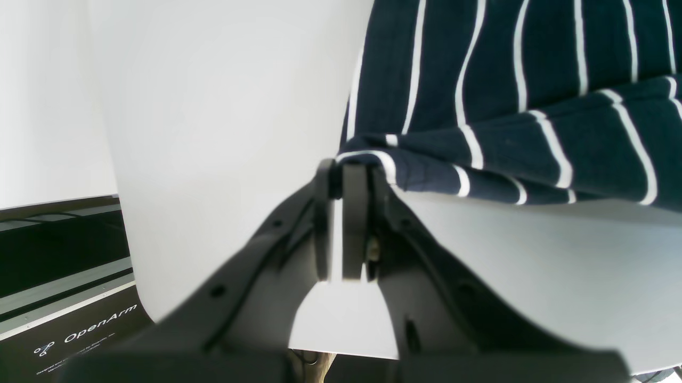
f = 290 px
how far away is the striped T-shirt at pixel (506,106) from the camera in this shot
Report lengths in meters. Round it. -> approx. 0.15 meters
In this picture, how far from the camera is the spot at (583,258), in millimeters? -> approx. 163 millimeters
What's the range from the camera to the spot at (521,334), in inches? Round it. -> approx. 2 inches
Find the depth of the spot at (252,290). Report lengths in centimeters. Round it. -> approx. 6 centimeters
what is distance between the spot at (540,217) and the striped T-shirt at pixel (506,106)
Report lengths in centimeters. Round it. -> approx. 7 centimeters
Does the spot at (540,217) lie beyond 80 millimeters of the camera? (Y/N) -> Y
